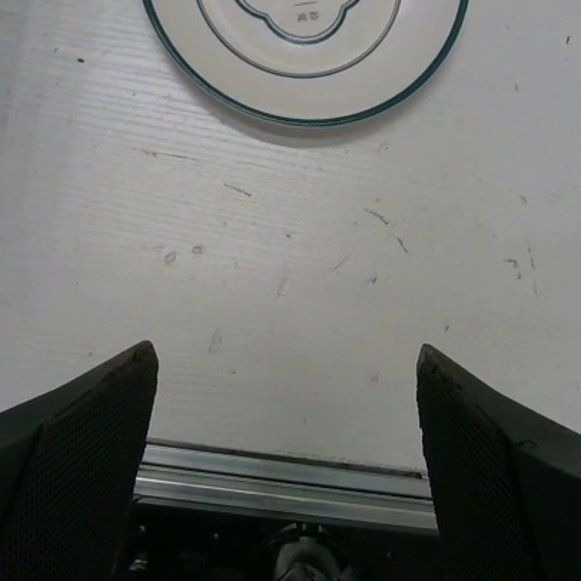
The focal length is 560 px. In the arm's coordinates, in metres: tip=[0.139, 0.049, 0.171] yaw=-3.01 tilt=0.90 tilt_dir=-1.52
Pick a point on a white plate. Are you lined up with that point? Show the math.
White plate: at (299, 33)
Spot straight below the gripper: (268, 327)
Gap right in the image ≈ 0.015 m
Gap up in the image ≈ 0.162 m
Image right, in the arm's axes = (cos(yaw), sin(yaw)) = (cos(-3.01), sin(-3.01)) = (-0.991, -0.131)
Image up, in the arm's axes = (-sin(yaw), cos(yaw)) = (0.131, -0.991)
Move = gap right × image right + gap up × image up = 0.015 × (-0.991, -0.131) + 0.162 × (0.131, -0.991) = (0.006, -0.163) m
New position = tip + move = (0.139, 0.049) + (0.006, -0.163) = (0.145, -0.114) m
Distance to move = √(0.006² + (-0.163)²) = 0.163 m
Lined up (within 0.02 m)? 0.163 ≥ 0.02, so no
